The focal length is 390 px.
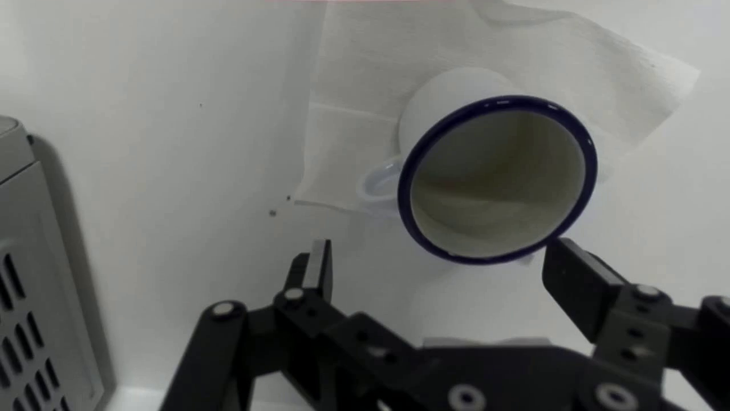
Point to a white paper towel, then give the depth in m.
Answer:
[348, 152], 0.262 m

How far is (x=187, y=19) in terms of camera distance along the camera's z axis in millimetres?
216

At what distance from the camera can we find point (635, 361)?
0.270ft

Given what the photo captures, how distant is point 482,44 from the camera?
0.732 feet

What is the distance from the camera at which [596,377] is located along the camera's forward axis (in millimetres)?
73

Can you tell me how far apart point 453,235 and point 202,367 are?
0.535 feet

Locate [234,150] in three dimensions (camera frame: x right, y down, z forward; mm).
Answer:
(-83, -36, 261)

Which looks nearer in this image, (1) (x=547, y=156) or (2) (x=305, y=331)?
(2) (x=305, y=331)

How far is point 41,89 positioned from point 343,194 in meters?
0.197

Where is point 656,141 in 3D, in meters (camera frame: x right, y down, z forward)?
(0.196, -0.041, 0.257)

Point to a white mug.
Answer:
[451, 94]

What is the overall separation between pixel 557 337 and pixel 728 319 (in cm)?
29.8

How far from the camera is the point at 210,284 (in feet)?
1.087

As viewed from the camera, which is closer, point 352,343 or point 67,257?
point 352,343

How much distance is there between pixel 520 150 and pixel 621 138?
0.232 feet

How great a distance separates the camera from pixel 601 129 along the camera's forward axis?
0.826 ft

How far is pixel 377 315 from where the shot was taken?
35.2cm

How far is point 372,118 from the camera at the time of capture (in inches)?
9.77

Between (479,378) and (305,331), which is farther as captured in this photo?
(305,331)
